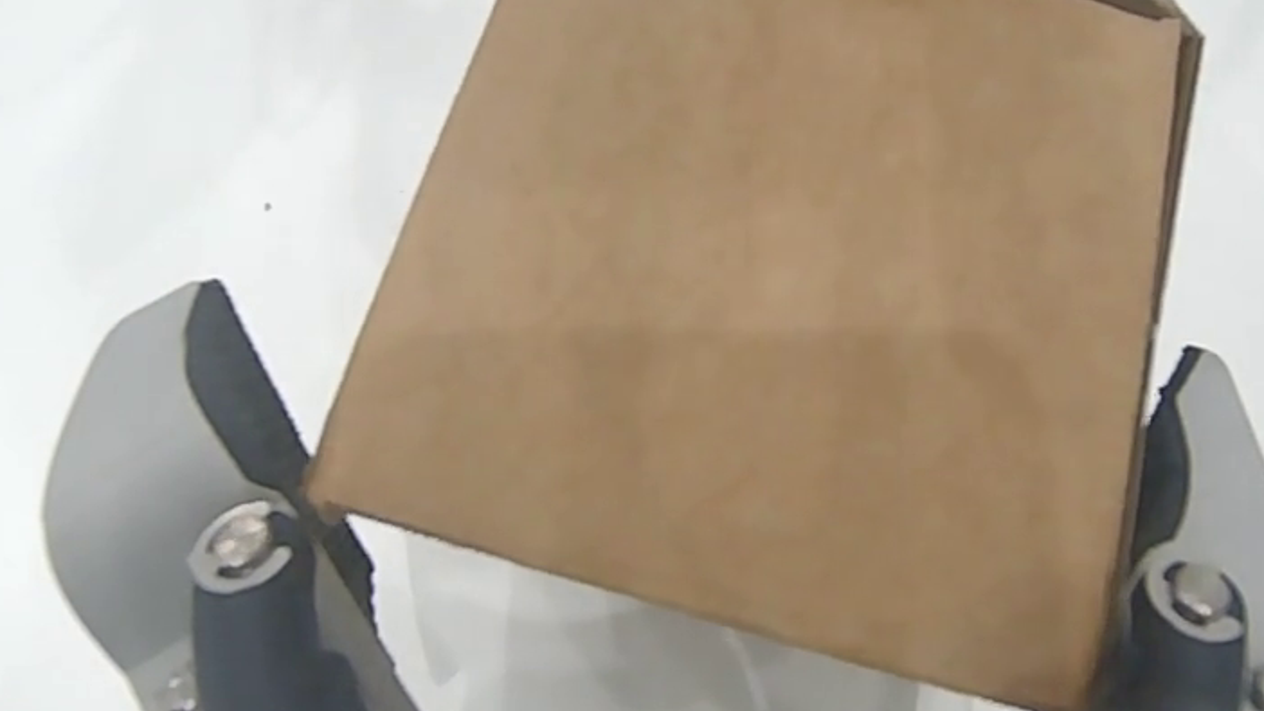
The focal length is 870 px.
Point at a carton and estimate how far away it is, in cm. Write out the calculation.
Position in the image: (785, 281)
Edges: (445, 126), (1154, 336)
Size in pixels = sqrt((1154 - 445)^2 + (336 - 126)^2) = 739 px
Physical size ≈ 8.3 cm
Distance = focal length * physical size / size in pixels = 870 * 8.3 / 739 = 9.8 cm
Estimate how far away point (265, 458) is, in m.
0.088
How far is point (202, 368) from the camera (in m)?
0.090
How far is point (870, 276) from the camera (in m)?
0.090
